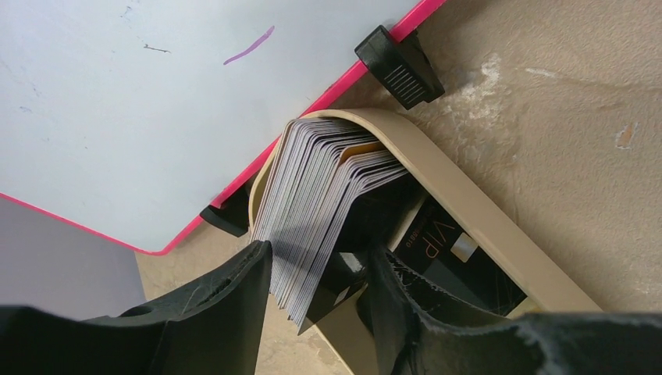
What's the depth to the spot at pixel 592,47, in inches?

4.6

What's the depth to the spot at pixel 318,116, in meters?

0.140

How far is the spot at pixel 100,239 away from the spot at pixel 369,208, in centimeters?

40.9

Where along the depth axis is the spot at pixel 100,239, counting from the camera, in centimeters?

40.0

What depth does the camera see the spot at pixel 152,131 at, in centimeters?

18.1

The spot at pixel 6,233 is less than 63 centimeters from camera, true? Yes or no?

Yes

